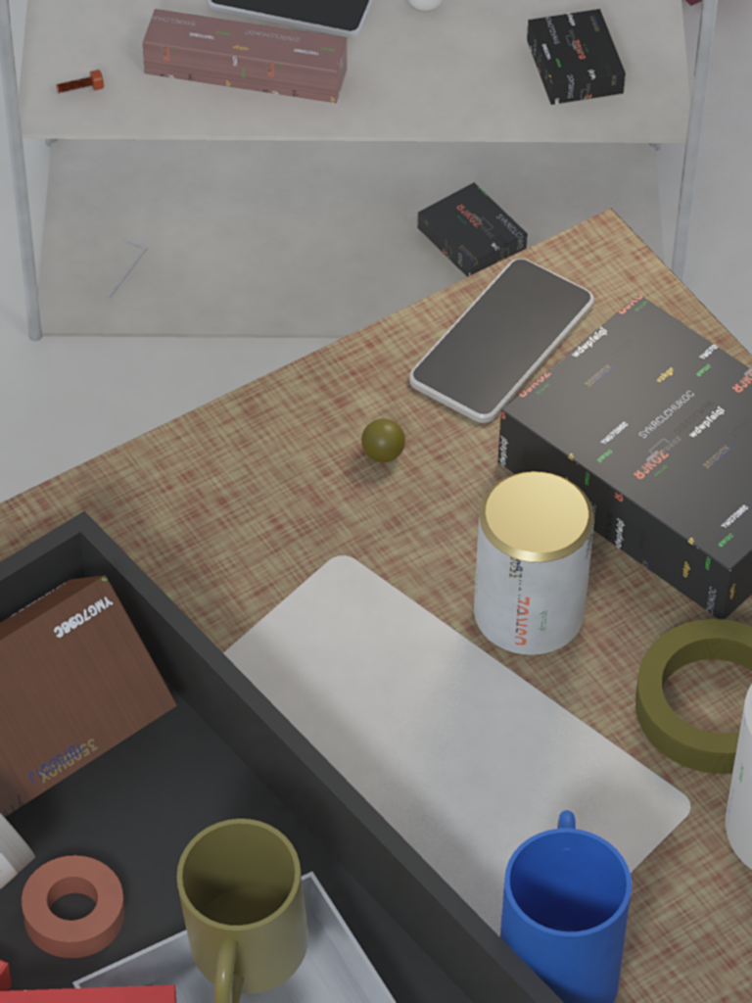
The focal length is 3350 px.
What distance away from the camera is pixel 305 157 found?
3.495m

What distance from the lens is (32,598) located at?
2202mm

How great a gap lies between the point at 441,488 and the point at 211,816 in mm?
311

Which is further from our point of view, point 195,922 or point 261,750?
point 261,750

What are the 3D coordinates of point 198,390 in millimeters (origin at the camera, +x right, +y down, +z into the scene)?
(-175, -110, 3300)

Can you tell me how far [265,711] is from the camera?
6.893ft

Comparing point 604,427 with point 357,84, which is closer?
point 604,427

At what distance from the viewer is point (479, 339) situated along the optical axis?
7.829 ft

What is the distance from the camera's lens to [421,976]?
6.778 ft

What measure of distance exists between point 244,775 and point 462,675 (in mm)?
164

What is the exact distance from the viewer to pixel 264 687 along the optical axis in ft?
7.230

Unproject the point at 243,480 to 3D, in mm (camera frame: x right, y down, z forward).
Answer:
(-92, -15, 2314)

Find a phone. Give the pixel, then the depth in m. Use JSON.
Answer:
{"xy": [501, 340], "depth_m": 2.386}

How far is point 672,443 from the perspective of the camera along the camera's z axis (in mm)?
2264

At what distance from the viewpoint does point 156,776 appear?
2156 mm

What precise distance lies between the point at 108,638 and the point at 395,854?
23.6 cm

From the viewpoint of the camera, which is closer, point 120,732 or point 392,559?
point 120,732
